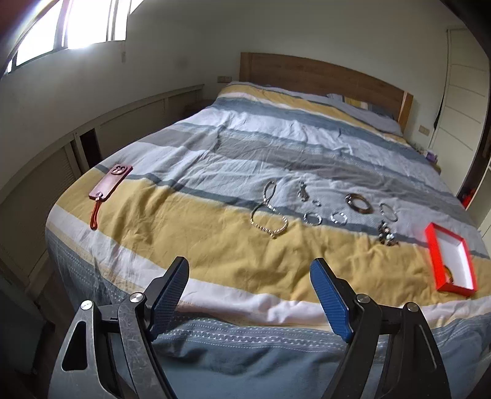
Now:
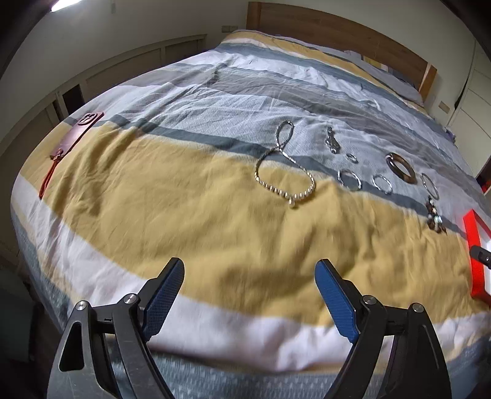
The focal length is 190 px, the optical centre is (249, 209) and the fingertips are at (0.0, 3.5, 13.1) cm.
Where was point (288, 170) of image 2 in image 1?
[271, 216]
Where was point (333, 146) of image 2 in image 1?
[303, 196]
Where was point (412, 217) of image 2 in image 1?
[362, 237]
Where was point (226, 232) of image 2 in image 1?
[236, 252]
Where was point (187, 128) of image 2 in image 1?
[205, 189]
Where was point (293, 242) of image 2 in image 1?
[273, 255]
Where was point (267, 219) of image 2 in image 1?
[258, 244]
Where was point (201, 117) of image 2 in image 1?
[214, 181]
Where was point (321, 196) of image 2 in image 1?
[290, 230]
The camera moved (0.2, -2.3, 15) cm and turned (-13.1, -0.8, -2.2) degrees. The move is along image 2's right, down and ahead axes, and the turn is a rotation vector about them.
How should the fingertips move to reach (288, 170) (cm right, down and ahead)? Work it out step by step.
Same point in image 1: (271, 216)
Lens distortion: too large to triangulate
Estimated depth ≈ 22.8 cm
Right of the camera ≈ 4.8 cm
Down from the camera ≈ -4.8 cm
Offset = (right, down, depth) − fingertips = (4.8, -4.8, 22.8) − (0.0, 3.5, 13.1) = (4.8, -8.3, 9.7) cm
Between the fingers? no
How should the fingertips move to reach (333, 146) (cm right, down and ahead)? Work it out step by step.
Same point in image 1: (303, 196)
Lens distortion: too large to triangulate
Estimated depth ≈ 27.6 cm
Right of the camera ≈ 13.7 cm
Down from the camera ≈ -10.3 cm
Offset = (right, down, depth) − fingertips = (13.7, -10.3, 27.6) − (0.0, 3.5, 13.1) = (13.7, -13.8, 14.5) cm
Between the fingers? no
